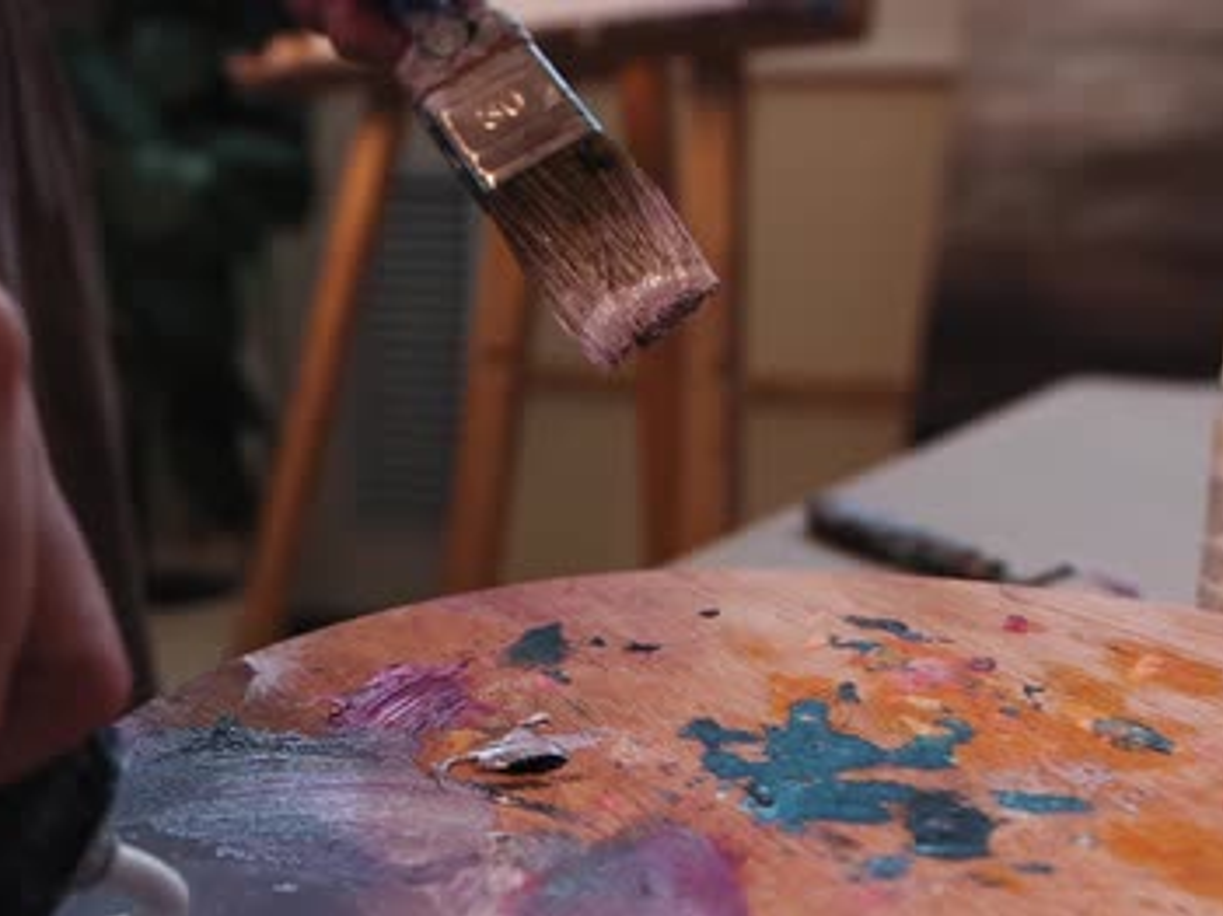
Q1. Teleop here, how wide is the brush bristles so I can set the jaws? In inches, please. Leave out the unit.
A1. 1.9

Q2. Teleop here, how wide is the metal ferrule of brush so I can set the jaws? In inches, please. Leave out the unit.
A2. 1.7

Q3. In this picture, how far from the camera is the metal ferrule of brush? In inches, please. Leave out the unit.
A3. 22.7

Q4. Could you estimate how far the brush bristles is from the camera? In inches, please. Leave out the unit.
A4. 22.3

